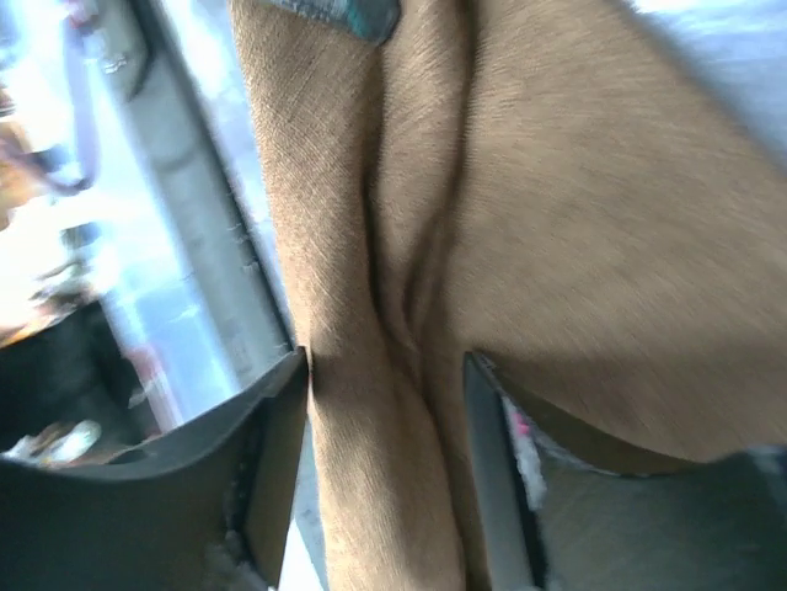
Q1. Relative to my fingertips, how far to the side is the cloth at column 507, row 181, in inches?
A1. right: 1.3 inches

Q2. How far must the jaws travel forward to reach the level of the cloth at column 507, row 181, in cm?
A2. 2.3 centimeters

